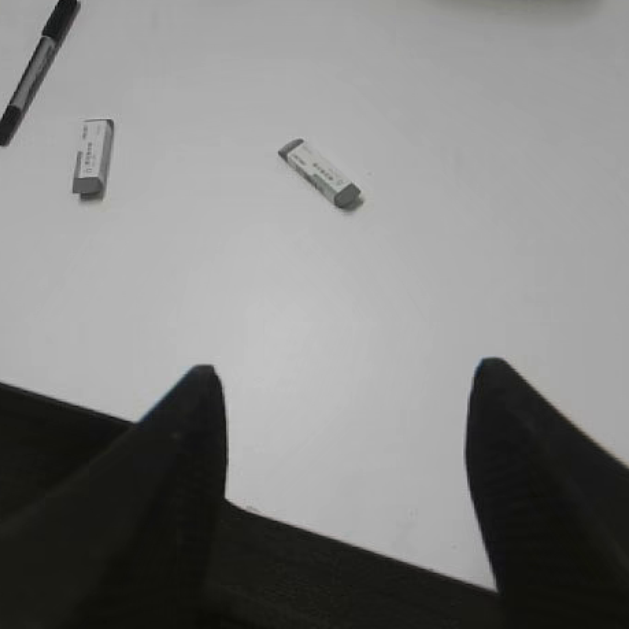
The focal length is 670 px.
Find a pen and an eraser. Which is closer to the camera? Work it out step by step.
Pen: pixel (60, 18), depth ≈ 48.3 cm
Eraser: pixel (97, 134), depth ≈ 42.8 cm
Depths: 42.8 < 48.3
Closer: eraser
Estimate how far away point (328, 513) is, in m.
0.322
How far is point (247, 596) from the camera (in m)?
0.965
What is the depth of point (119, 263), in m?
0.394
